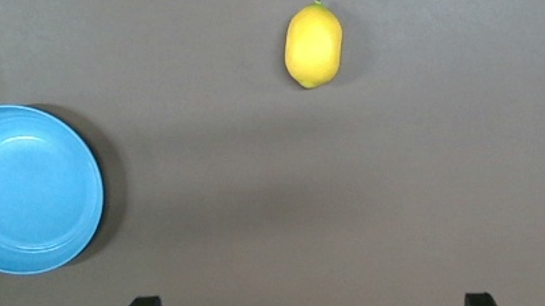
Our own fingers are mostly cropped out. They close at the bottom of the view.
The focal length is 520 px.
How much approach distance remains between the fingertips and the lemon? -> 37.0 cm.
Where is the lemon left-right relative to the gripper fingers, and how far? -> Left by 2.0 cm.
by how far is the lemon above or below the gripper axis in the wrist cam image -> Up by 10.1 cm.
